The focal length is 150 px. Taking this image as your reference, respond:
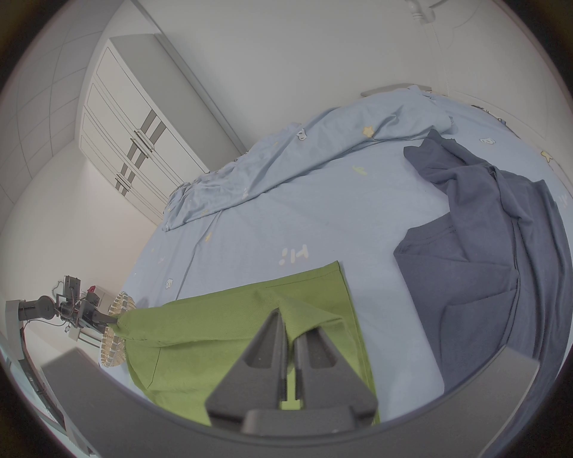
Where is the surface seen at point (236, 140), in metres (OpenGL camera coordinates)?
(-0.476, 0.872, -1.345)

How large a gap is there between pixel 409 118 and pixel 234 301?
0.563 meters

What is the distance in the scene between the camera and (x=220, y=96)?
101.9 centimetres

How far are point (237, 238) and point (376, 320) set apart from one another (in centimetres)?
30.8

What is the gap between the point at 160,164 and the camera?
1.045 metres

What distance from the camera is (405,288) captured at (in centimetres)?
13.8

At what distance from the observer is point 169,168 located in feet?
3.520

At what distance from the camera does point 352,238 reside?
21.3 centimetres

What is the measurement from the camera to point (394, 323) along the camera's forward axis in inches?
4.87

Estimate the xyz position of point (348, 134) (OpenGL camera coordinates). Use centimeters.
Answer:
(16.6, 25.1, -35.1)

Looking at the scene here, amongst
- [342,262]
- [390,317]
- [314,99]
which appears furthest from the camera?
[314,99]

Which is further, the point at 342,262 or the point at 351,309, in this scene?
the point at 342,262

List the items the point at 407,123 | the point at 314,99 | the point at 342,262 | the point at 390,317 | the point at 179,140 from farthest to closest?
the point at 314,99
the point at 179,140
the point at 407,123
the point at 342,262
the point at 390,317

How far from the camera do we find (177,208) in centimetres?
74.7

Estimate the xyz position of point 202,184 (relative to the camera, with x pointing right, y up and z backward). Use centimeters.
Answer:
(-38.9, 21.3, -65.2)

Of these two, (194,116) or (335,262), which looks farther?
(194,116)

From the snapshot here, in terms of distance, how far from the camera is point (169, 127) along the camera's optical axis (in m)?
0.794

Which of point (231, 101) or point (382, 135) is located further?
point (231, 101)

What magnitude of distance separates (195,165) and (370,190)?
1238mm

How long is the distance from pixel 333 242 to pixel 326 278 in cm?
6.2

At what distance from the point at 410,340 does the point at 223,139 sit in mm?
1647

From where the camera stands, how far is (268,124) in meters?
1.211

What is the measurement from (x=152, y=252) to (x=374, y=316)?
1.012m
